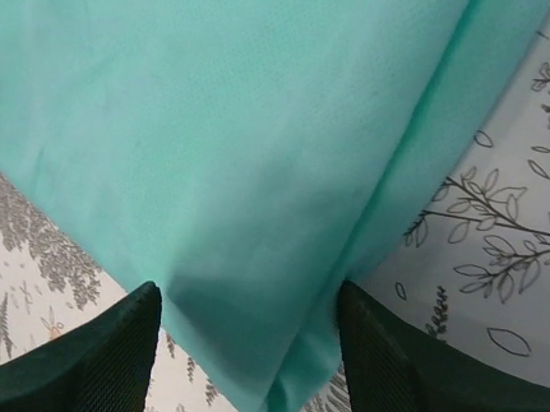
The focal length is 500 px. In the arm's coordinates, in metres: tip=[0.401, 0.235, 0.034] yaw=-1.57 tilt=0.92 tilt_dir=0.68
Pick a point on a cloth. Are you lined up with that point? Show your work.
Cloth: at (234, 101)
Going straight down, the gripper lands at: (248, 292)
Error right in the image ≈ -0.003 m
Error up in the image ≈ 0.055 m
Image right, in the arm's axes = (cos(yaw), sin(yaw)) = (cos(-1.57), sin(-1.57)) = (0.001, -1.000)
Image up, in the arm's axes = (-sin(yaw), cos(yaw)) = (1.000, 0.001)
Move = error right * image right + error up * image up = -0.003 * (0.001, -1.000) + 0.055 * (1.000, 0.001) = (0.055, 0.003) m
Target = tip + move = (0.401, 0.235) + (0.055, 0.003) = (0.456, 0.238) m
Length of the move = sqrt(0.055^2 + 0.003^2) = 0.055 m
Lined up (within 0.02 m)? 0.055 >= 0.02, so no
